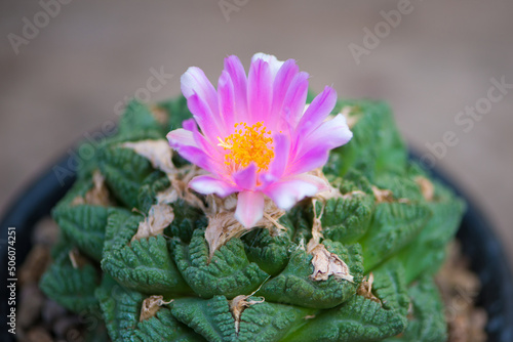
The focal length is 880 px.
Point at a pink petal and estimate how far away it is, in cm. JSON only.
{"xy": [281, 89], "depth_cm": 18.6}
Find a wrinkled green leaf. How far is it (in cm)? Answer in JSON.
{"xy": [312, 289], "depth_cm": 18.7}
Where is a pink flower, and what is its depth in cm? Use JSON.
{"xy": [258, 133], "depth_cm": 19.0}
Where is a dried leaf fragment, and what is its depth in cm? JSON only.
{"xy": [232, 225], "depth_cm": 19.0}
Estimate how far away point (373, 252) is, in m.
0.20
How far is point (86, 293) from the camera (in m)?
0.23
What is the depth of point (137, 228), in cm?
20.1
